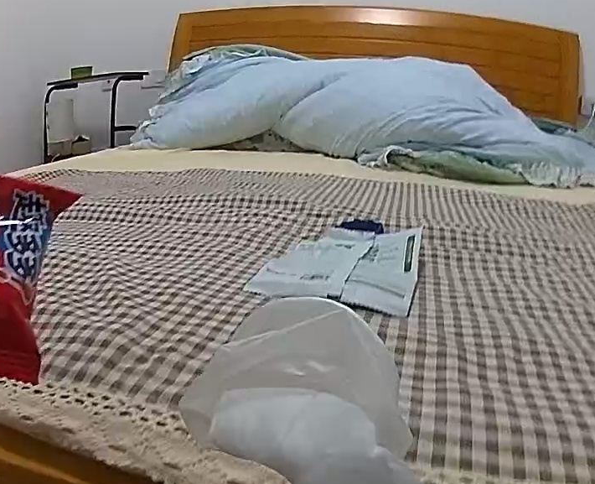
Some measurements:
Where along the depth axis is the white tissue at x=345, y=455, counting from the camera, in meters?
0.083 meters

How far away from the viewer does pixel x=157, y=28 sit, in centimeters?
230.0 centimeters

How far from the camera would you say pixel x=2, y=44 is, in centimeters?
186.2 centimeters

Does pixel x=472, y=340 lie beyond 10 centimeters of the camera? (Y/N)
Y

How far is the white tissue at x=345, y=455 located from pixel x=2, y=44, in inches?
93.9 inches

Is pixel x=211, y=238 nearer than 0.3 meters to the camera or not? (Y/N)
N

